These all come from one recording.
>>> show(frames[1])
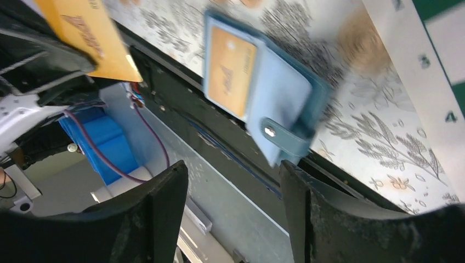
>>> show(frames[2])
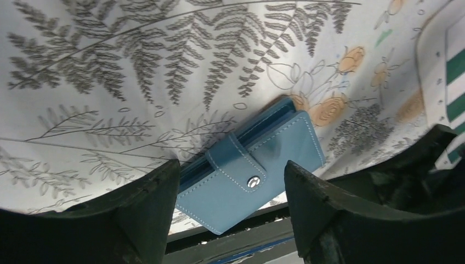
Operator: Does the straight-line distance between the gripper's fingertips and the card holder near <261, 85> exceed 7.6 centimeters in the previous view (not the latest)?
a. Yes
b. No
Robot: a
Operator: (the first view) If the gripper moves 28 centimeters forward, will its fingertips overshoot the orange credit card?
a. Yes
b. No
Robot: a
